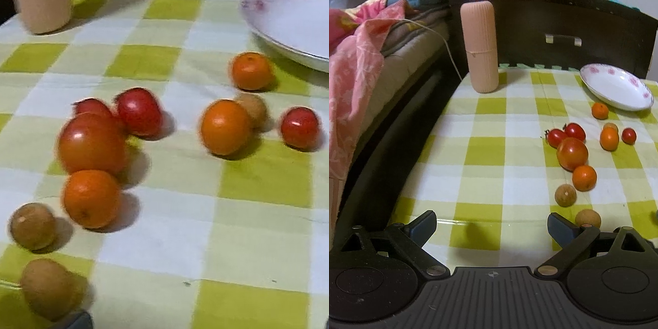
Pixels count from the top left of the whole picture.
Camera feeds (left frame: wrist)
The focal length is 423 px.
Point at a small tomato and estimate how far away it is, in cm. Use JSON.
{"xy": [300, 128], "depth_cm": 26.6}
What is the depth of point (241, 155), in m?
0.275
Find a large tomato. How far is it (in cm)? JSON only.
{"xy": [92, 146], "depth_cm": 23.0}
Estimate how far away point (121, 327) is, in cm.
19.8
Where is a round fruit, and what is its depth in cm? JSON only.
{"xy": [253, 108], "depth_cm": 27.5}
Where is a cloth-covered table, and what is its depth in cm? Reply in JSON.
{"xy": [317, 223], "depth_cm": 23.9}
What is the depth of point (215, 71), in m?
0.337
